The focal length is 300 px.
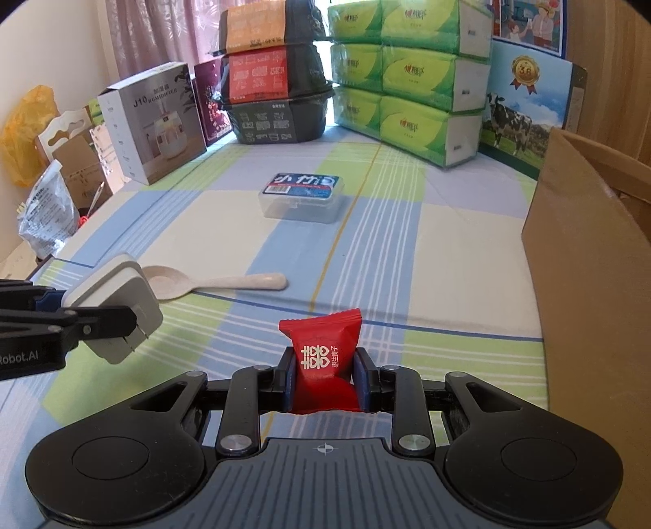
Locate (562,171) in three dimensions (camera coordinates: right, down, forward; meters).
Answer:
(0.187, -0.087, 0.174)

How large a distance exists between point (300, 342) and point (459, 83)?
367 millimetres

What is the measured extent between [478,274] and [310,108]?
0.364 m

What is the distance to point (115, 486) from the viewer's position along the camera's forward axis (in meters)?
0.036

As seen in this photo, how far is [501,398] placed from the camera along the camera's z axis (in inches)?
2.74

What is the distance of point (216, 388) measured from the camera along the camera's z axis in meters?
0.087

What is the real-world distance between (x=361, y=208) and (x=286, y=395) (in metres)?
0.270

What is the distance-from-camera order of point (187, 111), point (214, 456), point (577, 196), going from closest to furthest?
point (214, 456)
point (577, 196)
point (187, 111)

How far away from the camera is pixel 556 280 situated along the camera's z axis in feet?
0.599

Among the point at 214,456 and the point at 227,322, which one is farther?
the point at 227,322

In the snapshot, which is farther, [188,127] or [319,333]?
[188,127]

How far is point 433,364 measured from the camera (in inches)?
7.76

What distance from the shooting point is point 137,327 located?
16.8 centimetres

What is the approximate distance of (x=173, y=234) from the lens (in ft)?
1.078

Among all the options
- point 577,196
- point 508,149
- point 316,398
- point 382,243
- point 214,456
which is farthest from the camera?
point 508,149

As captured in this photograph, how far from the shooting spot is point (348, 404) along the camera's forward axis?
0.123 metres

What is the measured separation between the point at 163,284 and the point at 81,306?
0.145 meters

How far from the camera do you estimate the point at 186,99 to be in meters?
0.411

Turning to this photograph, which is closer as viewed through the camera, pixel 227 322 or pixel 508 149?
pixel 227 322

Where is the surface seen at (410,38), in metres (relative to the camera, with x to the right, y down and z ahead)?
(0.114, -0.323, 0.298)

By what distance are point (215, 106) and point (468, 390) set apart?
23.80 inches

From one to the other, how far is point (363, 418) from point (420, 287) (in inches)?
4.73

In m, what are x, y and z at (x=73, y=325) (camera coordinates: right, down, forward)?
(-0.124, 0.021, 0.111)
